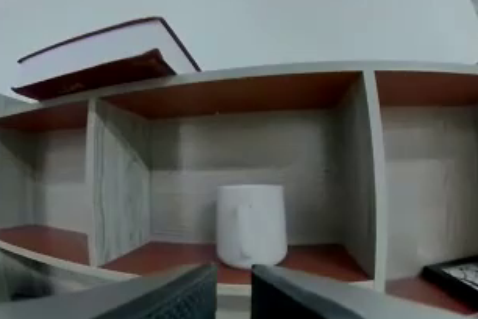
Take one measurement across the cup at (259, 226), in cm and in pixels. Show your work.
True size: about 7.7 cm
Edges: (216, 226), (285, 226)
Size in pixels = 285 - 216 = 69 px
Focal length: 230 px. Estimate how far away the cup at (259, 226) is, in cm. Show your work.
Depth = focal length * true size / size in pixels = 230 * 7.7 / 69 = 25.7 cm
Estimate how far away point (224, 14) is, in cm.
37.8
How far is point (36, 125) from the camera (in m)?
0.361
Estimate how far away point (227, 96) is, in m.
0.280
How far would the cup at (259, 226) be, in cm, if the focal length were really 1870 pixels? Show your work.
Depth = focal length * true size / size in pixels = 1870 * 7.7 / 69 = 208.7 cm
